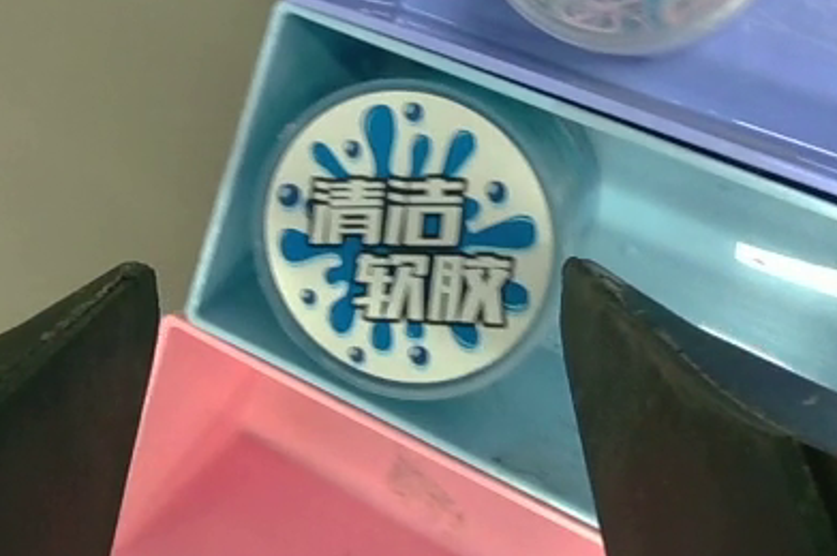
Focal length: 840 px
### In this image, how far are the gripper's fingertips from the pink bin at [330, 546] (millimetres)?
119 millimeters.

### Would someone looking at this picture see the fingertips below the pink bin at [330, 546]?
No.

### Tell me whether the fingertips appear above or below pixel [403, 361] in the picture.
Above.

